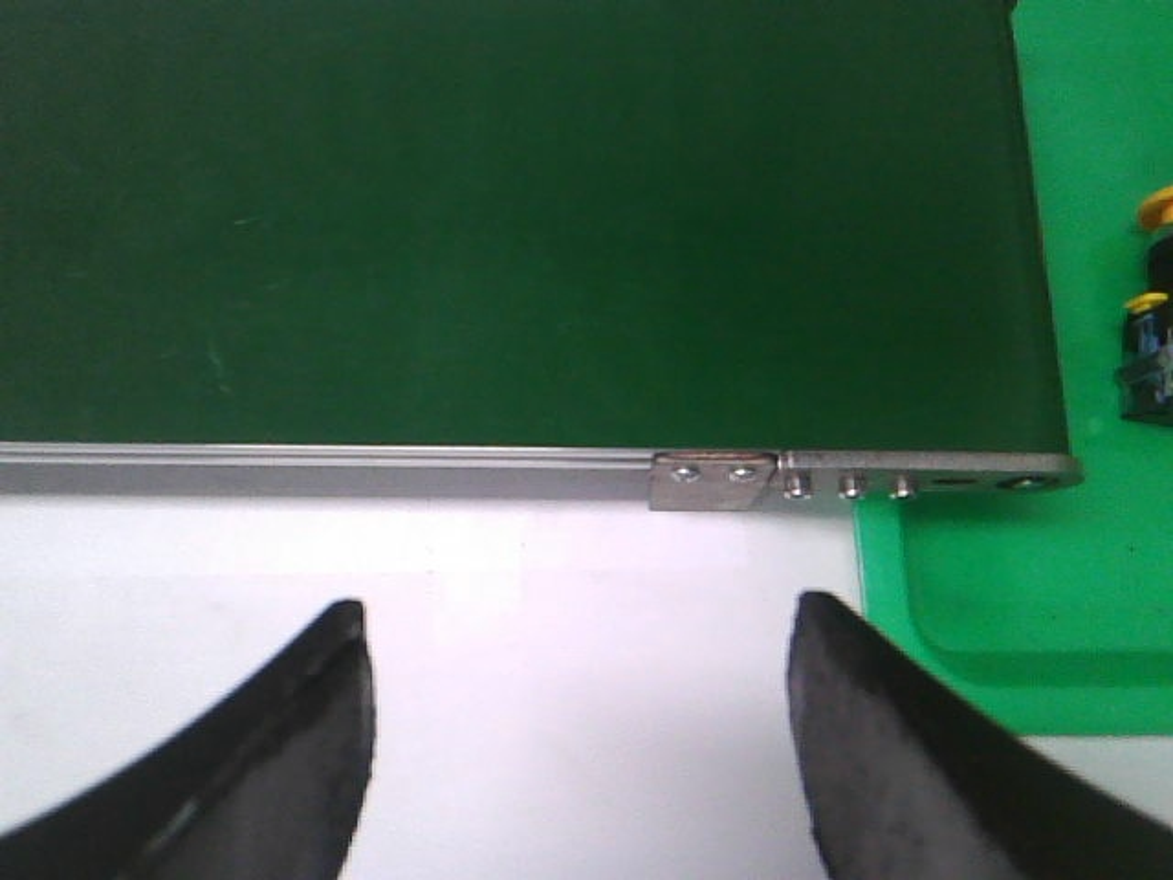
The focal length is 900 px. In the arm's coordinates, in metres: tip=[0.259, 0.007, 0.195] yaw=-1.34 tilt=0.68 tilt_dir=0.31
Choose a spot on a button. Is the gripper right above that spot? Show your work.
Button: at (1150, 354)
Where the gripper would land: (638, 698)
Error right in the picture ≈ 0.168 m
Error up in the picture ≈ 0.104 m
Picture right, in the arm's axes = (cos(yaw), sin(yaw)) = (cos(-1.34), sin(-1.34)) = (0.229, -0.973)
Picture up, in the arm's axes = (-sin(yaw), cos(yaw)) = (0.973, 0.229)
Move = error right × picture right + error up × picture up = 0.168 × (0.229, -0.973) + 0.104 × (0.973, 0.229) = (0.140, -0.140) m
Goal = tip + move = (0.259, 0.007) + (0.140, -0.140) = (0.399, -0.133) m
Distance to move = √(0.140² + (-0.140)²) = 0.198 m
Lined up (within 0.02 m)? 0.198 ≥ 0.02, so no
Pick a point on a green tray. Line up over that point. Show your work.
Green tray: at (953, 587)
Where the gripper would land: (638, 698)
Error right in the picture ≈ 0.103 m
Error up in the picture ≈ 0.033 m
Picture right, in the arm's axes = (cos(yaw), sin(yaw)) = (cos(-1.34), sin(-1.34)) = (0.229, -0.973)
Picture up, in the arm's axes = (-sin(yaw), cos(yaw)) = (0.973, 0.229)
Move = error right × picture right + error up × picture up = 0.103 × (0.229, -0.973) + 0.033 × (0.973, 0.229) = (0.056, -0.093) m
Goal = tip + move = (0.259, 0.007) + (0.056, -0.093) = (0.315, -0.086) m
Distance to move = √(0.056² + (-0.093)²) = 0.109 m
Lined up before moving (within 0.02 m)? 0.109 ≥ 0.02, so no
